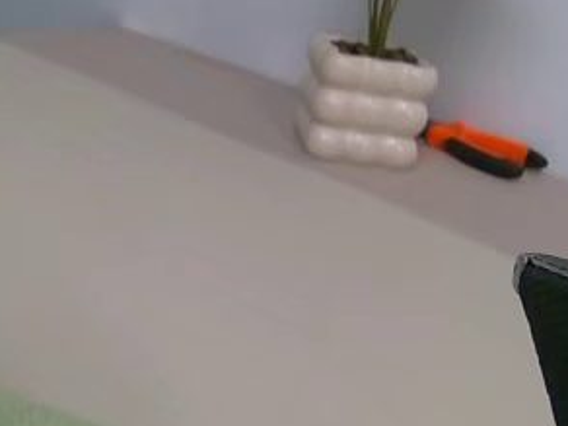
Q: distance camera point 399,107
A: Relative to the camera, point 399,107 sits at a depth of 59.2 centimeters.
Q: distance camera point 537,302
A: Relative to the camera, point 537,302 sits at a depth of 10.1 centimeters.
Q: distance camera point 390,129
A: Relative to the camera, point 390,129 sits at a depth of 59.7 centimeters.
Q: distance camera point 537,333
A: Relative to the camera, point 537,333 sits at a depth of 10.2 centimeters.
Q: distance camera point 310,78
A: Relative to the camera, point 310,78 sits at a depth of 61.8 centimeters.
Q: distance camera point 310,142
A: Relative to the camera, point 310,142 sits at a depth of 59.6 centimeters.
